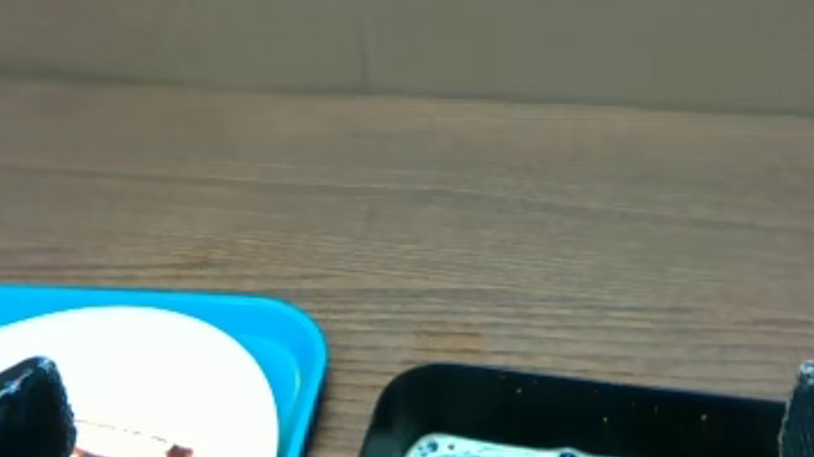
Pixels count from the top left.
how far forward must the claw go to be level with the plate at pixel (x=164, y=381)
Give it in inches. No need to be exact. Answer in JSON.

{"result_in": 7}

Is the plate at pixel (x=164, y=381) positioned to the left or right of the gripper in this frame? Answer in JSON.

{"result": "left"}

